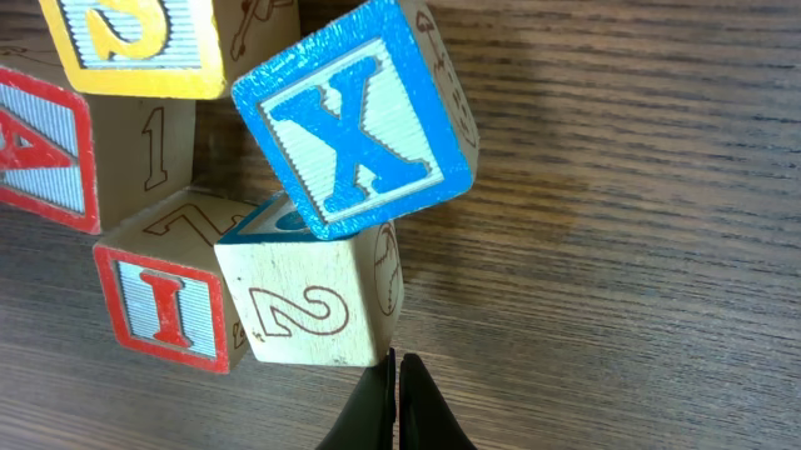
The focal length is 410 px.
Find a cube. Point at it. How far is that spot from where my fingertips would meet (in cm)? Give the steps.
Where the fingertips would meet: pixel (395, 372), depth: about 9.5 cm
Cube: pixel (354, 110), depth: about 5.9 cm
Forward = object depth - fingertip depth = 5.9 - 9.5 = -3.6 cm
Right of the fingertips: about -0.6 cm
Down from the fingertips: about -5.1 cm
Total distance = sqrt(forward^2 + right^2 + down^2) = sqrt((-3.6)^2 + (-0.6)^2 + (-5.1)^2) = 6.3 cm
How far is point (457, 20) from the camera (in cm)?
7.8
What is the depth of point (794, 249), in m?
0.085
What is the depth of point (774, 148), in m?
0.078
